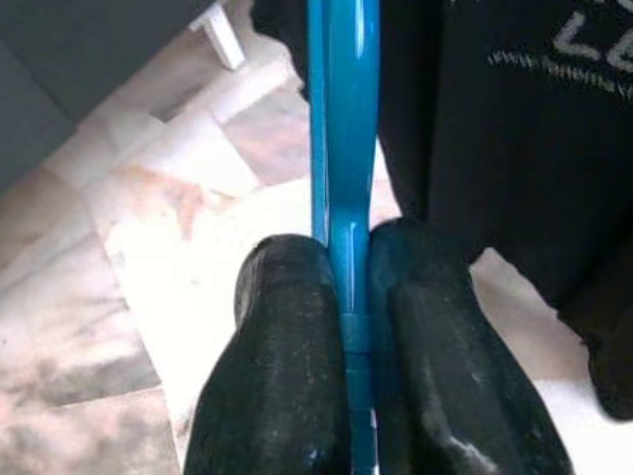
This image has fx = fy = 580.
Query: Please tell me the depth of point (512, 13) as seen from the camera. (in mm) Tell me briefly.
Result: From the lens, point (512, 13) is about 357 mm away.
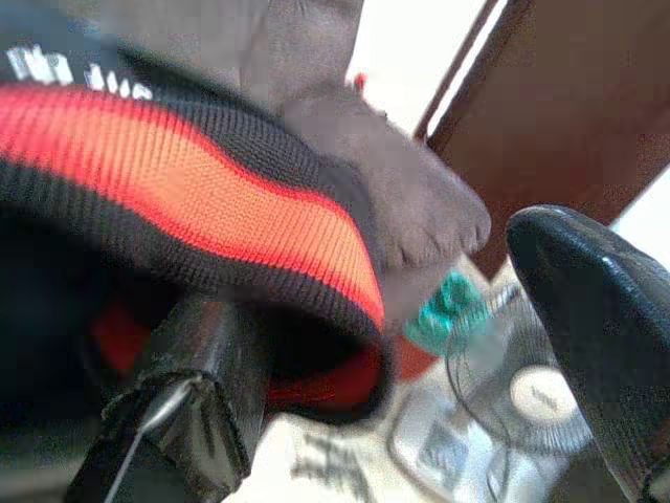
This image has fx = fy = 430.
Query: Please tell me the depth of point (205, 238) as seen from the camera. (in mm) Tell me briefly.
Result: From the lens, point (205, 238) is about 66 mm away.
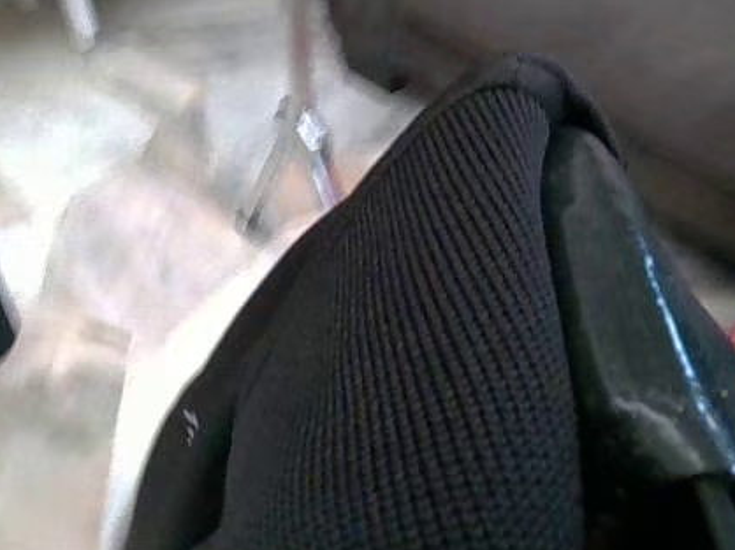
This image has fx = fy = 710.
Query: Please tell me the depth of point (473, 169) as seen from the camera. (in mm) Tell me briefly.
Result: From the lens, point (473, 169) is about 67 mm away.
